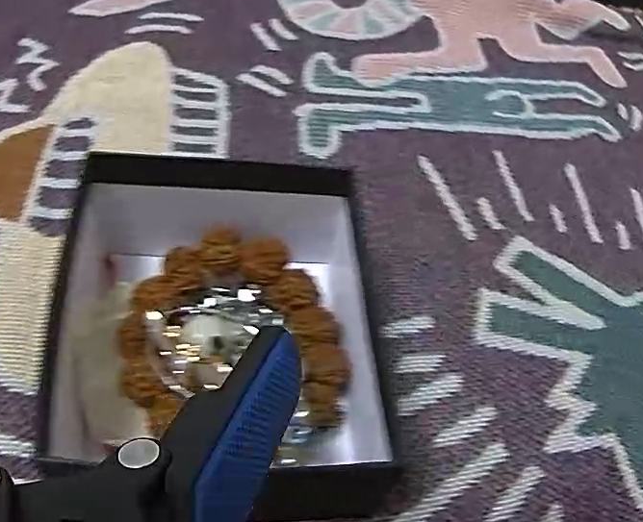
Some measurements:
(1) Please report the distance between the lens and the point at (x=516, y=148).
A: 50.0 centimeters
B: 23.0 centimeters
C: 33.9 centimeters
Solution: C
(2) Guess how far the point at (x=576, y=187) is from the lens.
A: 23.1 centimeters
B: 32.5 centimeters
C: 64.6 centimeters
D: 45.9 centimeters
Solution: B
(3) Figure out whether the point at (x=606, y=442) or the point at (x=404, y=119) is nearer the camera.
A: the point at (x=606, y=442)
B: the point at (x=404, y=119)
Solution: A
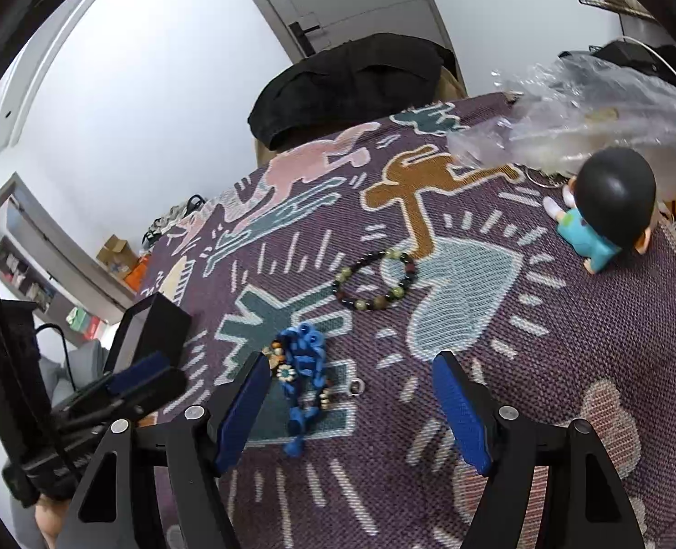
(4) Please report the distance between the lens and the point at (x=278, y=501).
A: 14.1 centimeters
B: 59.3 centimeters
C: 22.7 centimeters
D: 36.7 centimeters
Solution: A
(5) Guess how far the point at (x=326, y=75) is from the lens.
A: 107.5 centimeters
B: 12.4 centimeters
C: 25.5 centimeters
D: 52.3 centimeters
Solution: D
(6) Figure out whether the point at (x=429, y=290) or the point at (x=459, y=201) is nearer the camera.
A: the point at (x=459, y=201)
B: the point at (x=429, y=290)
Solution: B
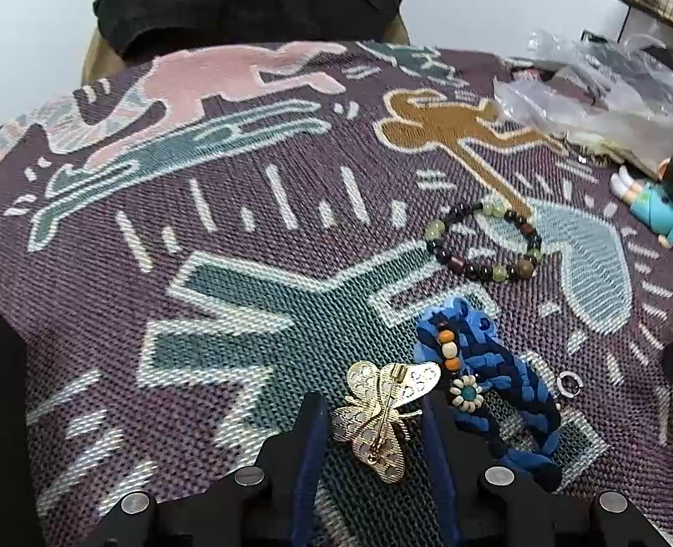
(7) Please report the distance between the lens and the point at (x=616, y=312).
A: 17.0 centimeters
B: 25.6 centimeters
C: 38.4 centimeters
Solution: A
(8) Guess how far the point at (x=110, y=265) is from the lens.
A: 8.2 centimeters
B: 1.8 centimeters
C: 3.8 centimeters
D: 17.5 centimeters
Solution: D
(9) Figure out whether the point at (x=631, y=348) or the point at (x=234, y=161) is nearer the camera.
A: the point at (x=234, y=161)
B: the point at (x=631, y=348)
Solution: B
